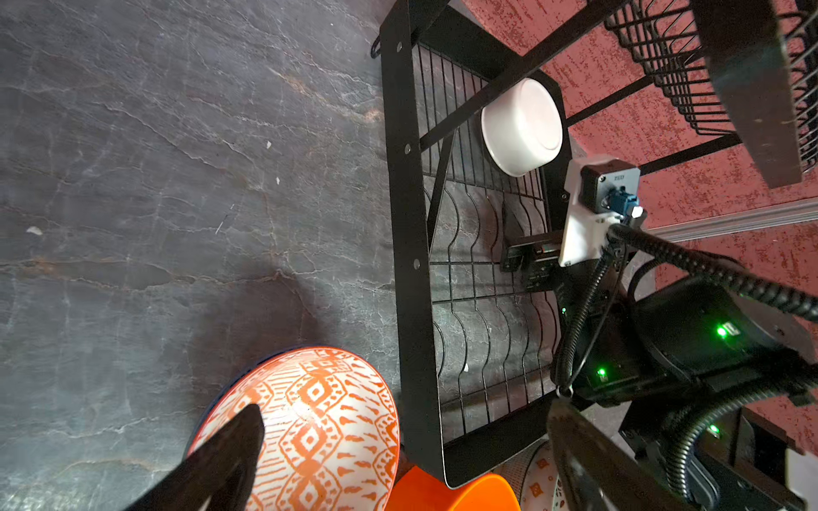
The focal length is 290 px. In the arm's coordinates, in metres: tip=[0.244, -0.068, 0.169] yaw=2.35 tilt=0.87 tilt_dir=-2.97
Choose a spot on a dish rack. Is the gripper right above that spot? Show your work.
Dish rack: at (405, 222)
Going straight down, the gripper lands at: (300, 371)
Offset right in the picture ≈ 0.083 m
Offset up in the picture ≈ 0.111 m
Picture right, in the arm's axes = (cos(yaw), sin(yaw)) = (cos(2.35), sin(2.35)) = (-0.703, 0.711)
Picture up, in the arm's axes = (-sin(yaw), cos(yaw)) = (-0.711, -0.703)
Move = offset right × picture right + offset up × picture up = 0.083 × (-0.703, 0.711) + 0.111 × (-0.711, -0.703) = (-0.137, -0.019) m
New position = tip + move = (0.244, -0.068) + (-0.137, -0.019) = (0.107, -0.087) m
Distance to move = √((-0.137)² + (-0.019)²) = 0.138 m
Lined up (within 0.02 m)? 0.138 ≥ 0.02, so no
